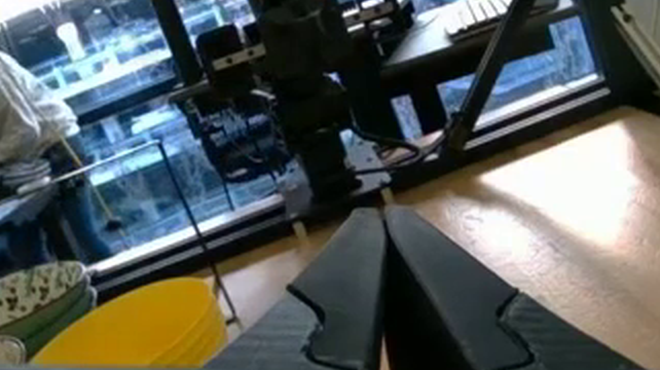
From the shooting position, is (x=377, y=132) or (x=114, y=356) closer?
(x=114, y=356)

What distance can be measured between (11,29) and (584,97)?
2.964 meters

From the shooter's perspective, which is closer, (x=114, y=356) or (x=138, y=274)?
(x=114, y=356)

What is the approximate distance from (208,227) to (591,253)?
48.2cm

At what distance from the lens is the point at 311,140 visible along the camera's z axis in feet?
2.469

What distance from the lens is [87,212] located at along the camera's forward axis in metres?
2.728

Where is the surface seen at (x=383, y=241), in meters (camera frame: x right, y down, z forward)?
(0.007, 0.007, 0.090)

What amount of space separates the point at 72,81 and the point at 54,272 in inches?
111.72

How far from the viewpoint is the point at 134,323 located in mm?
451

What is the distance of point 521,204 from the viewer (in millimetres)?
639

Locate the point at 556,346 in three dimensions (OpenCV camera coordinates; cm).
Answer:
(2.1, 1.5, 6.3)

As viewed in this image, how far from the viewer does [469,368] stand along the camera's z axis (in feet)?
0.205

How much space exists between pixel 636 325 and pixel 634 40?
413 millimetres

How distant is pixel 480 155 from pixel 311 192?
0.663 ft

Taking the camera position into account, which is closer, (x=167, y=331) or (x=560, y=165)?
(x=167, y=331)

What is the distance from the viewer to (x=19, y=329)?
1.559 ft

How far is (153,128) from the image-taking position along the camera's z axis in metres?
3.143

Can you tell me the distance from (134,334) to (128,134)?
289.6 centimetres

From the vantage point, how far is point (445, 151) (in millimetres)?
778

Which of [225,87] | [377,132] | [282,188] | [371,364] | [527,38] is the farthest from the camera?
[377,132]

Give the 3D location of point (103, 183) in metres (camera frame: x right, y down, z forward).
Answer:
(-0.975, -0.008, 2.867)

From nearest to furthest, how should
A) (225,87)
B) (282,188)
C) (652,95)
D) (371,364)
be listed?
(371,364), (225,87), (652,95), (282,188)

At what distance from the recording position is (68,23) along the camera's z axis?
307.3cm
